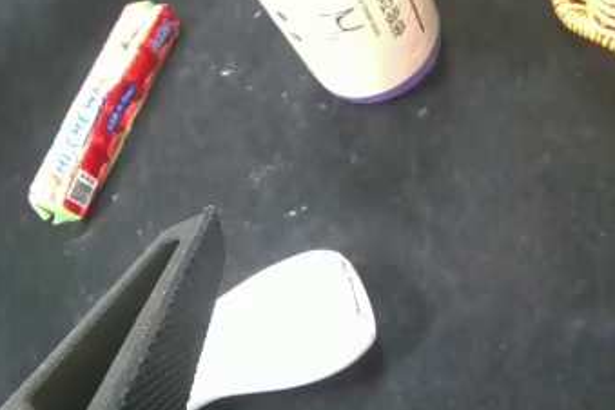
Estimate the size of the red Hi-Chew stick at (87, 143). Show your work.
Physical size ≈ 13.0 cm
Edge pixels: (48, 218), (159, 6)
Size in the image = sqrt((159 - 48)^2 + (218 - 6)^2) = 239 px
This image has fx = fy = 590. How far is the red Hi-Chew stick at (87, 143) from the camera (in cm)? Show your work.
Distance = focal length * physical size / size in the image = 590 * 13.0 / 239 = 32.1 cm
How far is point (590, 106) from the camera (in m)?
0.240
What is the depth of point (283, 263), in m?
0.235
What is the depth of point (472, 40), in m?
0.270
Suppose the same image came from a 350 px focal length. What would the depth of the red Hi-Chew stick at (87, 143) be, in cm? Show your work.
Distance = focal length * physical size / size in the image = 350 * 13.0 / 239 = 19.0 cm
